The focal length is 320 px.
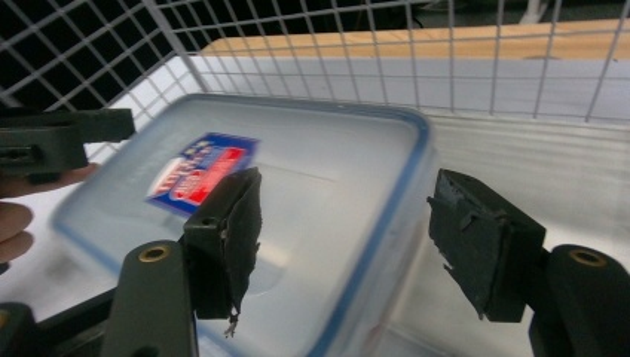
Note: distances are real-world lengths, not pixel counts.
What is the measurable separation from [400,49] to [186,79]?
0.296 m

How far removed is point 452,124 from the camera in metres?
0.227

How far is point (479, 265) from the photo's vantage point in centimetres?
7.5

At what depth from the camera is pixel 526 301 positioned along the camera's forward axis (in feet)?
0.227

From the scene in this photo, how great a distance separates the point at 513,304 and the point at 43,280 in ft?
1.133

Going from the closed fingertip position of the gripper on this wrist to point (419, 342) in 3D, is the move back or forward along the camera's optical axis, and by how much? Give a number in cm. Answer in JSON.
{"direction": "forward", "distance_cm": 3.8}

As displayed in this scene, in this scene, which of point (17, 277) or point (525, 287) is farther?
point (17, 277)

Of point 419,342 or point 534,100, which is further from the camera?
point 534,100

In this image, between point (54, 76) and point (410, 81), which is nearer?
point (410, 81)

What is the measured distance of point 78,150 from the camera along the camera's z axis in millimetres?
176

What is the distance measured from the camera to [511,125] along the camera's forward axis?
209 millimetres

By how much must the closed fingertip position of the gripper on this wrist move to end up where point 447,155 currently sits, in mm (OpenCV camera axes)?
(78, -21, 97)

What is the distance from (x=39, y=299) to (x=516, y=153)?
1.201 feet

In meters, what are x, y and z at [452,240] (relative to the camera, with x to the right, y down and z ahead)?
(0.038, 0.017, 0.088)

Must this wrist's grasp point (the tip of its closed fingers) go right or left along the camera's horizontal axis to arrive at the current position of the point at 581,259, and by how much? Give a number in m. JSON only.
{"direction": "right", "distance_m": 0.044}

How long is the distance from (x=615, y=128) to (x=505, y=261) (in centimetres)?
18.2

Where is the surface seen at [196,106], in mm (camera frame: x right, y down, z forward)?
(-82, -50, 225)

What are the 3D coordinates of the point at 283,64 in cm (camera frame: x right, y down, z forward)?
(-3.8, -13.8, 39.3)

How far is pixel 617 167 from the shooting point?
6.62 inches

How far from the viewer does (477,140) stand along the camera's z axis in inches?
8.27

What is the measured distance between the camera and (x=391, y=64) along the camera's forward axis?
31.7cm

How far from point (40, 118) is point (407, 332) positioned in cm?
25.9

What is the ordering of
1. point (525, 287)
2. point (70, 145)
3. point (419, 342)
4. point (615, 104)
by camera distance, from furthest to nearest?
point (615, 104)
point (70, 145)
point (419, 342)
point (525, 287)

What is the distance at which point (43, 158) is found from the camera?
16.8 cm

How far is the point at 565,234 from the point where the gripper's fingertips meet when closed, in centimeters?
12.1

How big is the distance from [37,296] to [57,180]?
4.69 inches

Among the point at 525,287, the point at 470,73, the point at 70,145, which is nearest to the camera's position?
the point at 525,287
